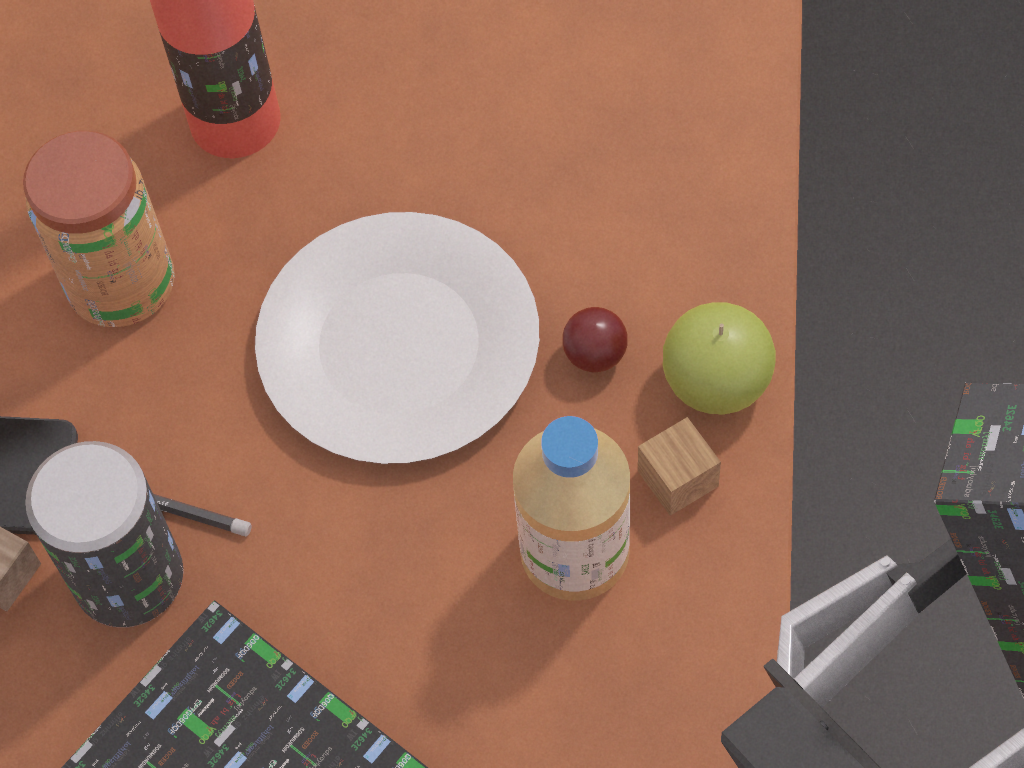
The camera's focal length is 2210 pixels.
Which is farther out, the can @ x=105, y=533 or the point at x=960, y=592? The point at x=960, y=592
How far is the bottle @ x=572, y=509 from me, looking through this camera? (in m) 1.19 m
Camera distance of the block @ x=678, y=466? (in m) 1.28 m
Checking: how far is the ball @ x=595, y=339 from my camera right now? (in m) 1.32 m
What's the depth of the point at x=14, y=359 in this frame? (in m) 1.37 m
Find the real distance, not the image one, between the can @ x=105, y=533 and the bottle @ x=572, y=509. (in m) 0.25 m
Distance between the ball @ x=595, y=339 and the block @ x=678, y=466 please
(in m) 0.10 m
